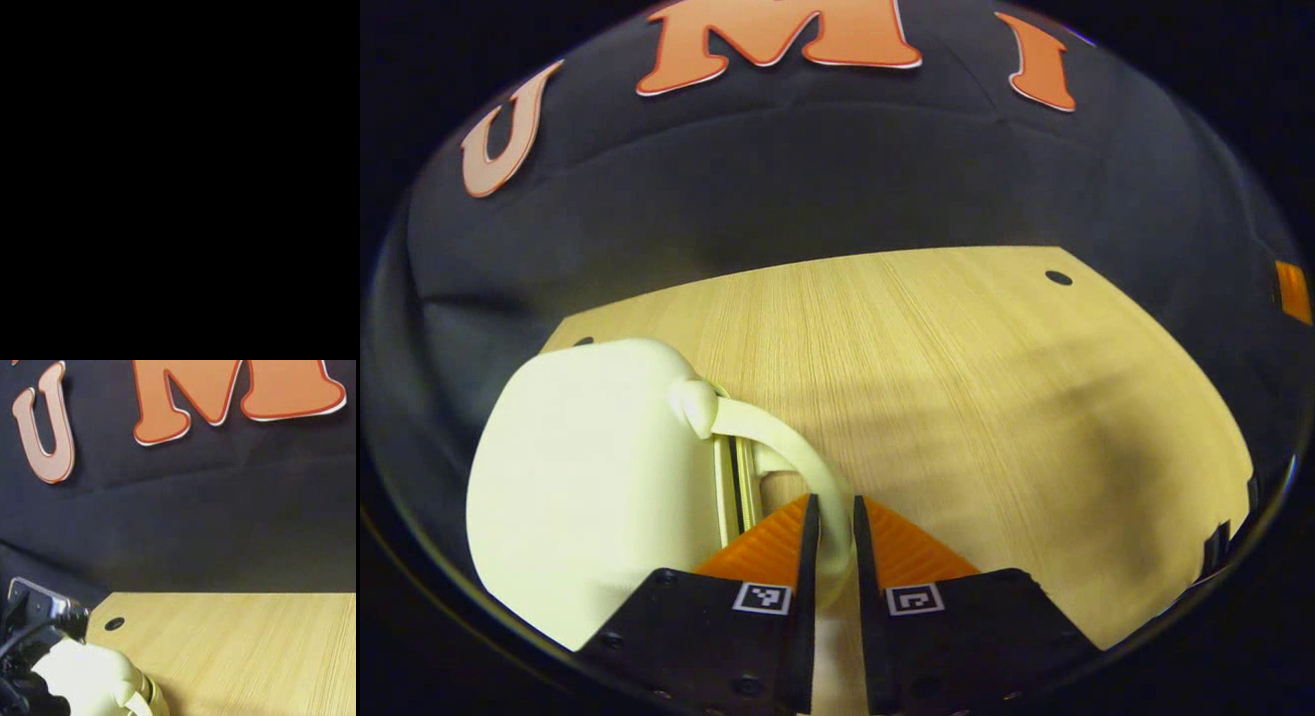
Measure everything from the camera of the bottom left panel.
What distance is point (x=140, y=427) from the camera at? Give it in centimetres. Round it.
approximately 62 cm
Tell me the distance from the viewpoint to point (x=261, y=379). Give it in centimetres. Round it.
approximately 47 cm
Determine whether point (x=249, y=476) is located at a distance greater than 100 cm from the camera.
no
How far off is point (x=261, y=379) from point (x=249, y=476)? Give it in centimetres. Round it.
approximately 18 cm
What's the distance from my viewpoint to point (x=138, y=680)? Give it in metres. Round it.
approximately 0.43 m
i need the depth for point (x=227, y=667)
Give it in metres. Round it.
approximately 0.54 m
